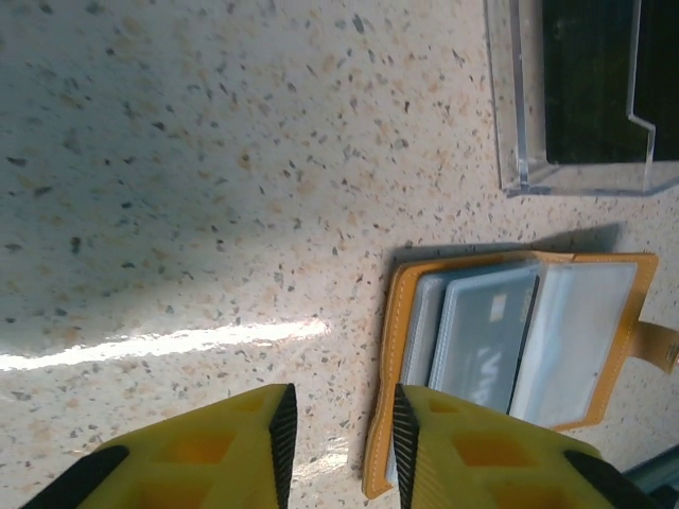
How far off are the gripper fingertips from the grey card at (483, 339)? Answer in a sentence. The grey card at (483, 339) is 9.4 centimetres away.
